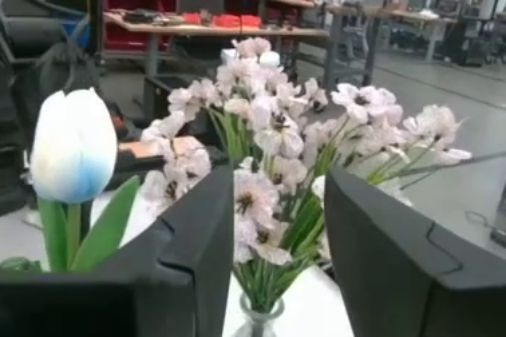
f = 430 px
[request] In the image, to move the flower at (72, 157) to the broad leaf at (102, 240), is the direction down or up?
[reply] Down
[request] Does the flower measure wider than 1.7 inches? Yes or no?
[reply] No
